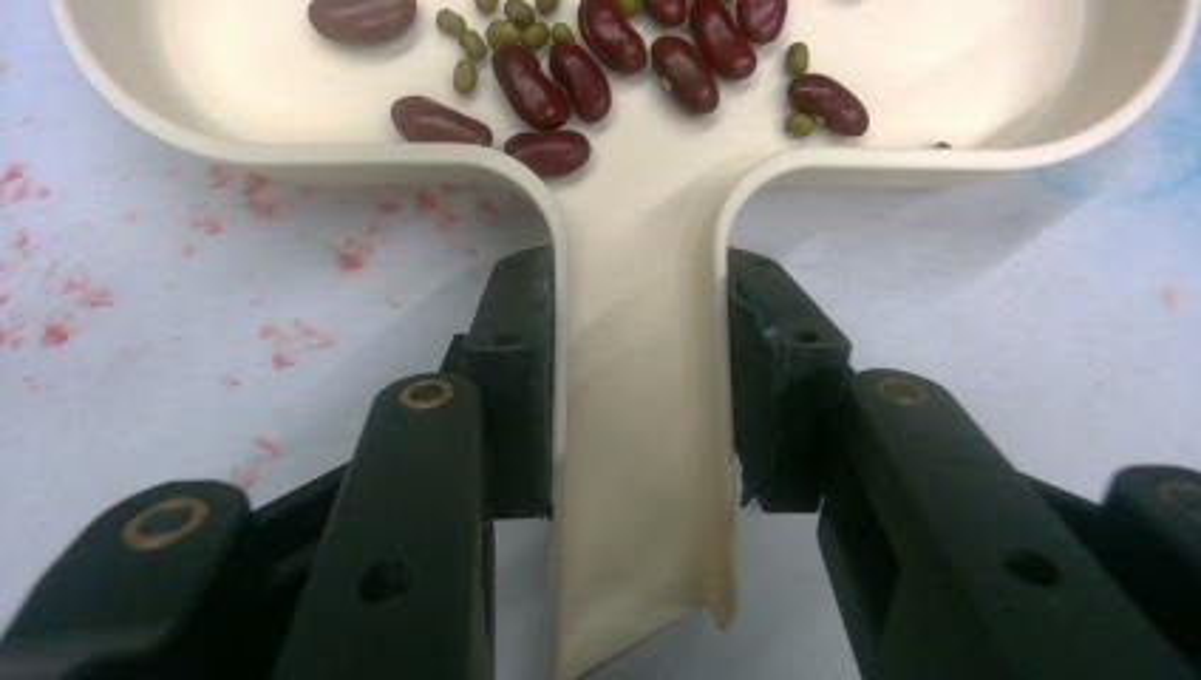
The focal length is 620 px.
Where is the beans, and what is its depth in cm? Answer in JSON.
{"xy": [596, 66], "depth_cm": 9.8}
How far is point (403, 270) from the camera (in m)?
0.11
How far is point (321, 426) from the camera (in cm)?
10.8
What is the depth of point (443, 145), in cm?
8.2
